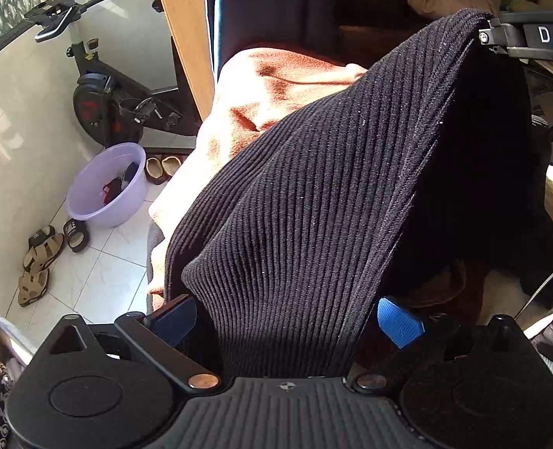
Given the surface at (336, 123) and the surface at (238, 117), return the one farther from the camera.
surface at (238, 117)

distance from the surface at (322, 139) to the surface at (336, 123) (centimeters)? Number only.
0.9

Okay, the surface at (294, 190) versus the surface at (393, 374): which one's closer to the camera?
surface at (393, 374)

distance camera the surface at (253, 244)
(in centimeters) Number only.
13.2

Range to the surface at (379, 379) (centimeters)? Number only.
5.9

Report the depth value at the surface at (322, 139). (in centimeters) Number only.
11.6

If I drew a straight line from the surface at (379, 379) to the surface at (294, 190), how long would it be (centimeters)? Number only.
8.3

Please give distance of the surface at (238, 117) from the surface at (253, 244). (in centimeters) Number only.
25.8

